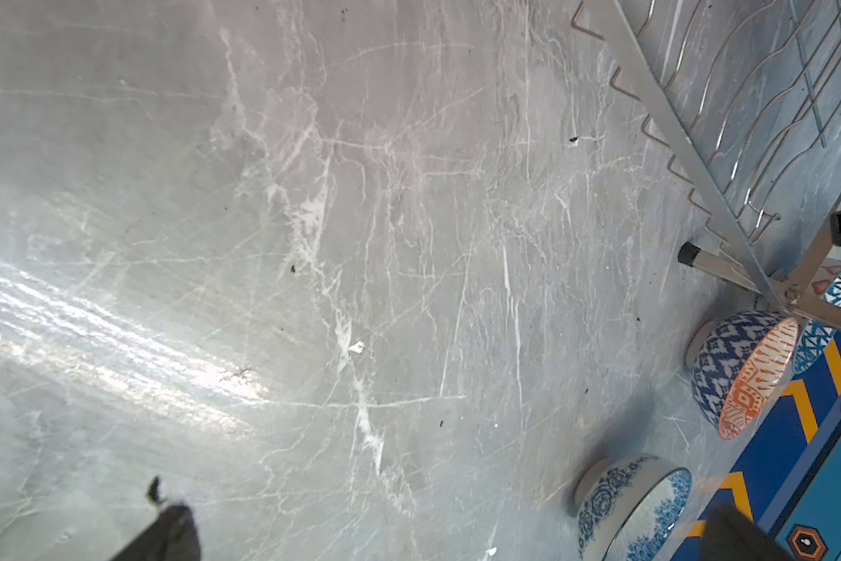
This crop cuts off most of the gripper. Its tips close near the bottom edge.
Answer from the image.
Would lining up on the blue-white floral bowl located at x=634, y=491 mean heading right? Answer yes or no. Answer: yes
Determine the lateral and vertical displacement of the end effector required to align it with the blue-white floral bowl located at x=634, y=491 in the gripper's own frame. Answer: Go 6 inches right and 10 inches down.
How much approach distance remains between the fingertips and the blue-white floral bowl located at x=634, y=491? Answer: Estimated 8 inches.
